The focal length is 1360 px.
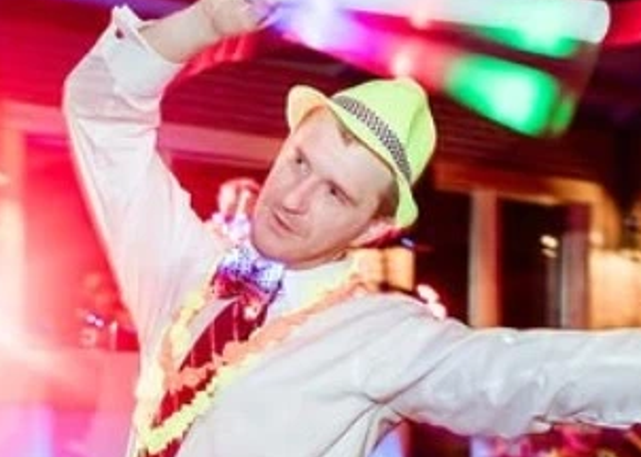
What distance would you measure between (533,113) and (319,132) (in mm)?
281

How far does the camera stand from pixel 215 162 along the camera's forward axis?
7.81m

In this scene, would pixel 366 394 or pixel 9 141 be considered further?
pixel 9 141

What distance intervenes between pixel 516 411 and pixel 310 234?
1.23 ft

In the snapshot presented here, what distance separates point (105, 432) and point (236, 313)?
294cm

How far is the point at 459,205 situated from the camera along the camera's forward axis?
921cm

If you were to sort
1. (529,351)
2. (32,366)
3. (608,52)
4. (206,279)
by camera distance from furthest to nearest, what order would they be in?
(608,52) > (32,366) > (206,279) > (529,351)

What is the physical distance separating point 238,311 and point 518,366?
0.40 meters

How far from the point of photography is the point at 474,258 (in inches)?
361

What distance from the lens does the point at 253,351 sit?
1.71m

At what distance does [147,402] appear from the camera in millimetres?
1780

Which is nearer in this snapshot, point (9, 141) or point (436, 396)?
point (436, 396)

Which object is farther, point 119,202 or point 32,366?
point 32,366

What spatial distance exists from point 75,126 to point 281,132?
6.07 metres

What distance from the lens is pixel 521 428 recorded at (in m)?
1.56

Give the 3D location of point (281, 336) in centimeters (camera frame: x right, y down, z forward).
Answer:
(-5, 14, 171)

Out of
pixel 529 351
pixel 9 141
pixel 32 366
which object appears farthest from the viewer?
pixel 9 141

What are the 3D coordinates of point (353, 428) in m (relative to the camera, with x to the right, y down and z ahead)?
(0.04, 0.25, 1.68)

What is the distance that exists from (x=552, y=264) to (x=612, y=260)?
462 millimetres

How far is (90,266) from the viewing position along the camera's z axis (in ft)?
23.7

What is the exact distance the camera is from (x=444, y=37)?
1.64 meters

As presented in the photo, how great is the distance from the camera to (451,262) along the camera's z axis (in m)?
9.15

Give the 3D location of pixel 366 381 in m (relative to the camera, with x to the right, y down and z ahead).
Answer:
(0.06, 0.19, 1.65)
